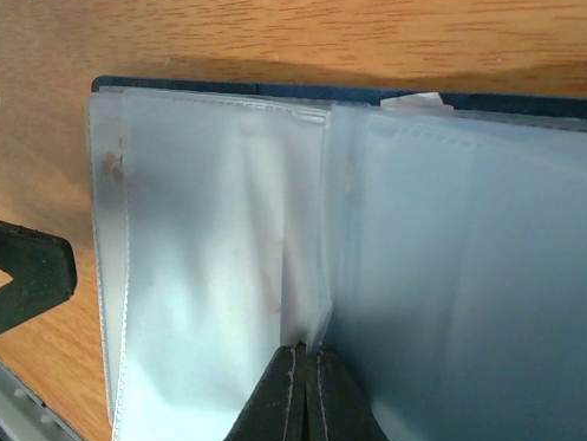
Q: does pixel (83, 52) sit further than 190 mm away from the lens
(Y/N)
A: N
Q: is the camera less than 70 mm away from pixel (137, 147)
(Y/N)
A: N
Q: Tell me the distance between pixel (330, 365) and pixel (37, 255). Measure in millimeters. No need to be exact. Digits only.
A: 84
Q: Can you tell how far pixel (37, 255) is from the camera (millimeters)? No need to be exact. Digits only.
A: 121
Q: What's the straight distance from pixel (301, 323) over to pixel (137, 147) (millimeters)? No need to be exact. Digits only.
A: 55
